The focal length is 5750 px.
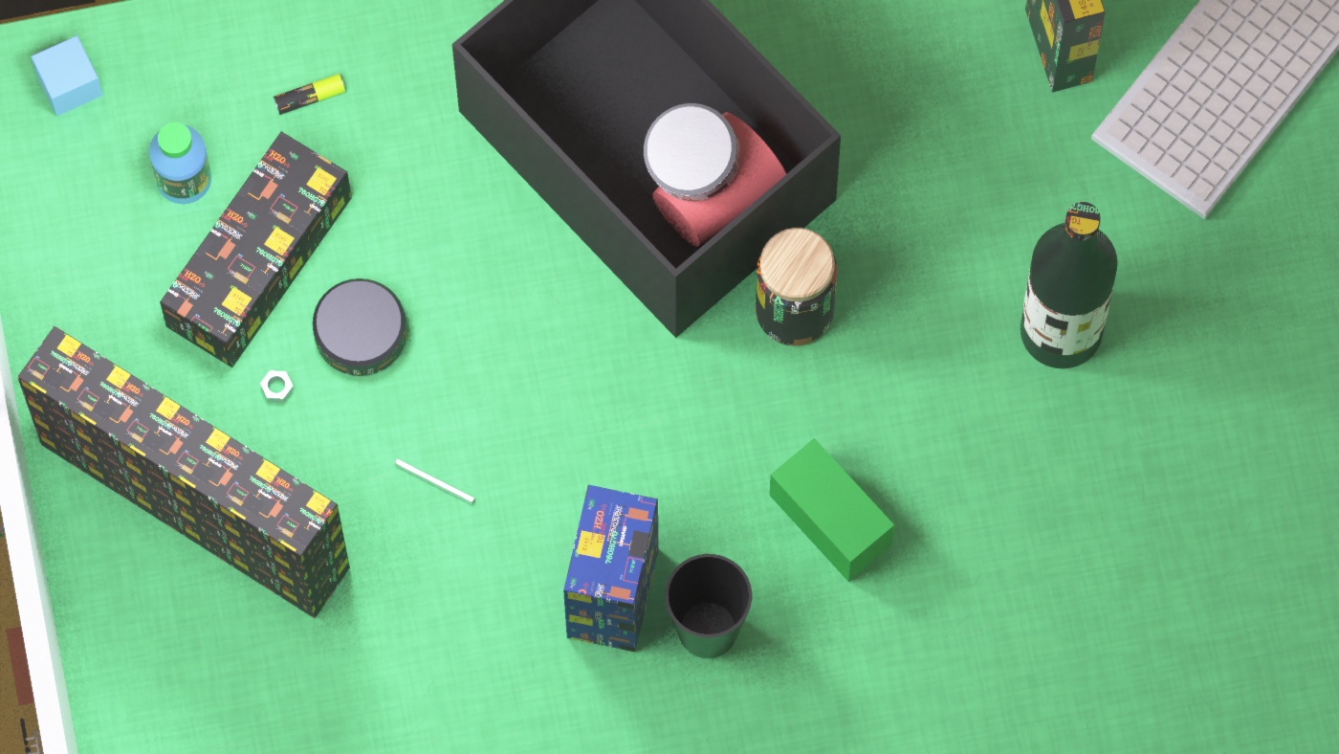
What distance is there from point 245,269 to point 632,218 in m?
0.36

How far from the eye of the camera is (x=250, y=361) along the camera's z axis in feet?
17.27

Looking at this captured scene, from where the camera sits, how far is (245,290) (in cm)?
520.8

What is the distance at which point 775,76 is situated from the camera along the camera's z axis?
16.952 ft

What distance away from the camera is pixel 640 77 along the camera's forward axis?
534.6cm

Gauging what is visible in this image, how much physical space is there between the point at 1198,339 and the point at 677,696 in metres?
0.58

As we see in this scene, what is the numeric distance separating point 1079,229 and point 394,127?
0.71 metres

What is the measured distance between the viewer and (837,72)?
5.35 m

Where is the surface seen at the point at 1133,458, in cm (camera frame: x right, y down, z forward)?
(42.3, 7.4, 523.2)

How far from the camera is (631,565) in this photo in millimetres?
5040

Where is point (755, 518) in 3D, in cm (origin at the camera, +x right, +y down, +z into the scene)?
(7.8, 12.8, 521.5)

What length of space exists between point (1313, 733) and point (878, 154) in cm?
67.3

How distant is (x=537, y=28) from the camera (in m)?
5.30

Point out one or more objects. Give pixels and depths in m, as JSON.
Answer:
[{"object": "box", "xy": [185, 472], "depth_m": 5.021}, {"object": "cup", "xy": [708, 603], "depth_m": 5.185}]

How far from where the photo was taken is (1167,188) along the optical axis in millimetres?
5301
